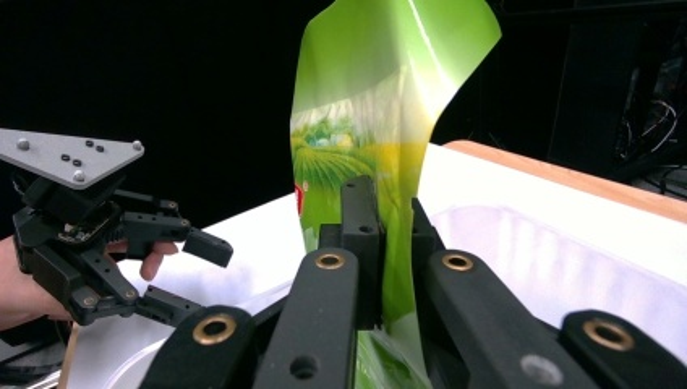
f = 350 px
By how much does the camera's distance to the point at (640, 119) exceed its distance to the point at (174, 313)? 119.4 cm.
in the picture how much farther away the point at (180, 99) is than the point at (281, 352) 82.9 cm.
What is the depth separation between the point at (76, 57) and the point at (169, 122), the farther of the two? 13.2 cm.
From where this photo was taken, how far away is the point at (332, 274)? 6.8 cm.
